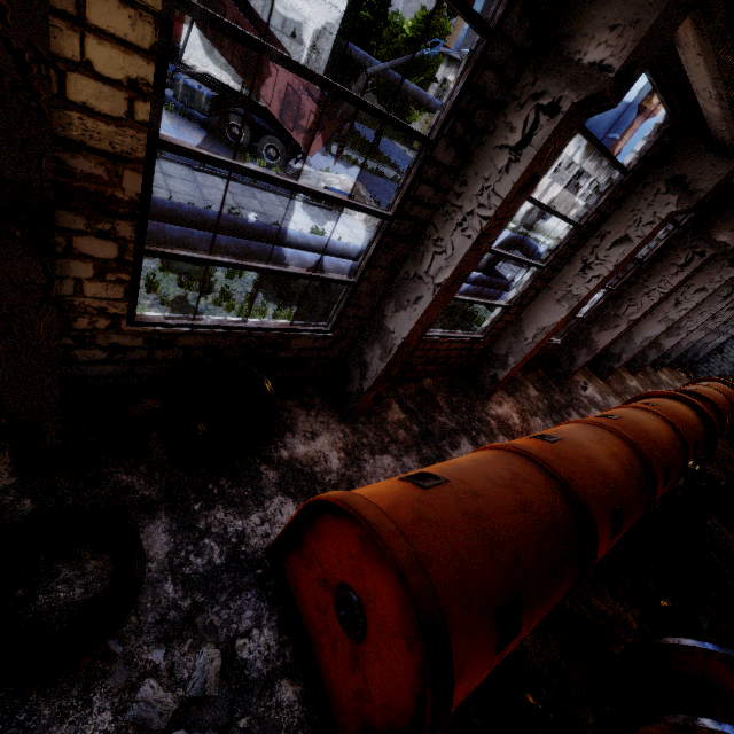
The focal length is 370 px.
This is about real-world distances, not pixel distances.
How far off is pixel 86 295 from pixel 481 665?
503cm

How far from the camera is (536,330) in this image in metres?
8.62

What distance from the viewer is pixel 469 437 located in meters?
8.31

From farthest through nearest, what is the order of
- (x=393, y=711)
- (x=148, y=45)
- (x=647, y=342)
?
(x=647, y=342) > (x=393, y=711) > (x=148, y=45)

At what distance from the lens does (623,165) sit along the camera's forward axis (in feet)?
21.0

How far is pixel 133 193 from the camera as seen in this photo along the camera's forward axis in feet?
10.7

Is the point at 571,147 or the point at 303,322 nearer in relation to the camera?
the point at 303,322

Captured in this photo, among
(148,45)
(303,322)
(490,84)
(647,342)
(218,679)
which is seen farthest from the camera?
(647,342)

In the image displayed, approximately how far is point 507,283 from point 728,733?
1462 centimetres

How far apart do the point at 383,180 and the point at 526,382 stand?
1936 cm

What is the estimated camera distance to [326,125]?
14.4 metres

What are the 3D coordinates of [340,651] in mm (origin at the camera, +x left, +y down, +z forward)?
(262, 2774, 3572)

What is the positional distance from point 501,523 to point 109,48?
5075 millimetres

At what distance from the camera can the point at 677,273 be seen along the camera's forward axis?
33.4 feet

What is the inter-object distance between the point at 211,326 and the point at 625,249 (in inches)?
305

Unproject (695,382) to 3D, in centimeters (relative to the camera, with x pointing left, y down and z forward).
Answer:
(-1553, 73, 1734)

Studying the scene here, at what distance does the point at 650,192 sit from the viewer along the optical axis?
6.91m

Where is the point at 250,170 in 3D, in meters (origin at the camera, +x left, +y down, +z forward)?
(1.14, -1.93, 3.61)

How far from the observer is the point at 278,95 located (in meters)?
13.9

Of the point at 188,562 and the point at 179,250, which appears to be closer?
the point at 179,250

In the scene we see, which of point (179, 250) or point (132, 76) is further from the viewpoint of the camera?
point (179, 250)

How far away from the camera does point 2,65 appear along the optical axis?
1885mm

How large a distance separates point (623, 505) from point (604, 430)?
5.64ft
